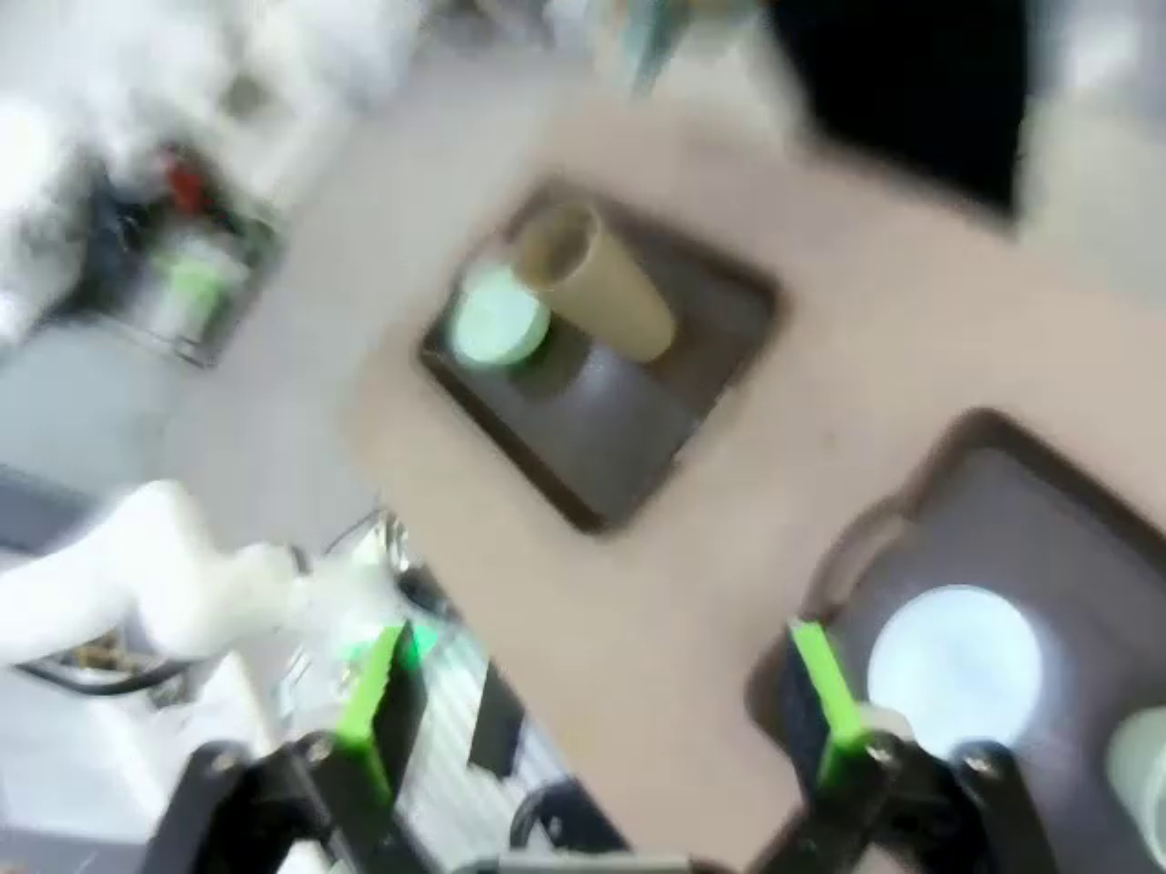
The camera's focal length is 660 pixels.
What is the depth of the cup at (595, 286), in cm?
53.7
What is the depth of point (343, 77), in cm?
332.2
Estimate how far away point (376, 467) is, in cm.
81.0
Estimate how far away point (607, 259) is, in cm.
49.4
